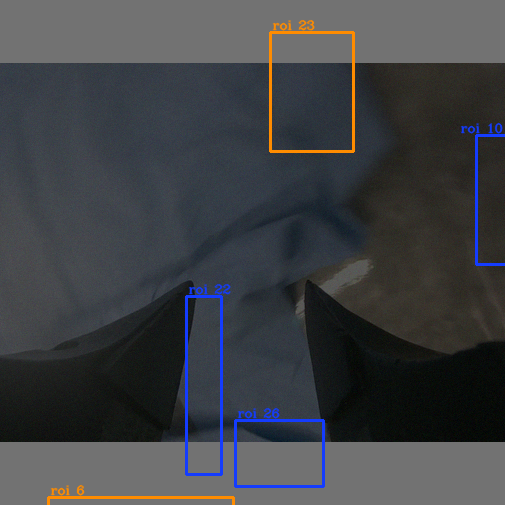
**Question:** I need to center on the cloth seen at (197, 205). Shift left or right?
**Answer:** Left.

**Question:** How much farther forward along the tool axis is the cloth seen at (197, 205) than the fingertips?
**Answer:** Around 0.116m.

